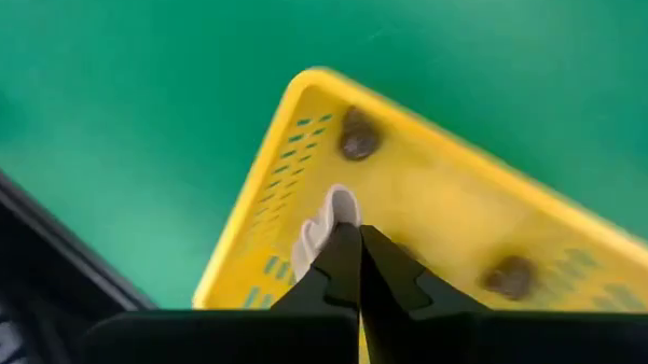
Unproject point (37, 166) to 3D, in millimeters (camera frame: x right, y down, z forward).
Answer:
(-182, -10, 221)

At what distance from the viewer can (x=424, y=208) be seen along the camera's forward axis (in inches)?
6.61

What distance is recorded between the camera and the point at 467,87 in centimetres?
14.9

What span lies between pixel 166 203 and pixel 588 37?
0.22m

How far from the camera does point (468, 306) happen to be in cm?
5.7

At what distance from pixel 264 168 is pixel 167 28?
10.7 centimetres

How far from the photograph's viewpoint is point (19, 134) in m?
0.22

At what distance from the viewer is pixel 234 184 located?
0.19 meters

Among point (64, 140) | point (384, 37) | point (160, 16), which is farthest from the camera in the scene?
point (64, 140)

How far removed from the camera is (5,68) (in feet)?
0.66

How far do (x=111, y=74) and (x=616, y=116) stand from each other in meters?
0.24

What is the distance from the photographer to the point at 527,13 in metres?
0.14

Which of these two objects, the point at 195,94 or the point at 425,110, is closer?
the point at 425,110

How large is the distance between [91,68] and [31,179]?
0.09 metres

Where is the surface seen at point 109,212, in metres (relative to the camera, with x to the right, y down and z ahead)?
(-0.136, 0.019, 0.221)

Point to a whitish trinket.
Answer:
(325, 222)

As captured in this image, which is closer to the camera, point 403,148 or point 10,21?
point 403,148

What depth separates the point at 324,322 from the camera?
0.113 ft
